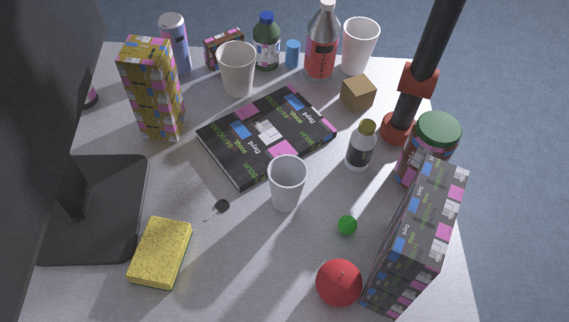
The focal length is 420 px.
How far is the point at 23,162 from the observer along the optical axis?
517 mm

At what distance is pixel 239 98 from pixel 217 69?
0.104 meters

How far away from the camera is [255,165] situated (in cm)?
79.5

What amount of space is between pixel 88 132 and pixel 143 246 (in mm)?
309

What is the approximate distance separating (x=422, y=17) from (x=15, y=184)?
252.5 cm

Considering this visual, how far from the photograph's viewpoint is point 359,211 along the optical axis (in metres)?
0.772

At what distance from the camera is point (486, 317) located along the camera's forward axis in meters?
1.528

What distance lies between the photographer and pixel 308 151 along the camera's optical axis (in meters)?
0.839

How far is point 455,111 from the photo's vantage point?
6.940 feet

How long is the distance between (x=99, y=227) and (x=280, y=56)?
1.814ft

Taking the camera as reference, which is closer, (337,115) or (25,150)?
(25,150)

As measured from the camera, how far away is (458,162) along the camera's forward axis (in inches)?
76.00

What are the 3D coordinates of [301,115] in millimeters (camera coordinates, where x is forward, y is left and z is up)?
(873, -35, 93)

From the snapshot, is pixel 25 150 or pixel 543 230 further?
pixel 543 230

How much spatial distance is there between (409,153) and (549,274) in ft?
4.226

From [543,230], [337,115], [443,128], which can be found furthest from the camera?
[543,230]

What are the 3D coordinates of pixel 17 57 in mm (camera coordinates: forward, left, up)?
(509, 320, 125)

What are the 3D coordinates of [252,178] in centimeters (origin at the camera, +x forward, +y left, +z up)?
(77.8, 5.9, -3.3)

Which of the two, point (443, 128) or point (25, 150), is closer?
point (25, 150)

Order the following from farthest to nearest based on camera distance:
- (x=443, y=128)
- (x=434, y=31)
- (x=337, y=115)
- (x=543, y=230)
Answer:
1. (x=543, y=230)
2. (x=337, y=115)
3. (x=443, y=128)
4. (x=434, y=31)

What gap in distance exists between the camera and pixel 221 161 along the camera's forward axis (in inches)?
31.40

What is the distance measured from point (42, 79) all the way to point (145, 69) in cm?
16.3

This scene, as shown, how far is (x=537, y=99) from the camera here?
2.191 metres
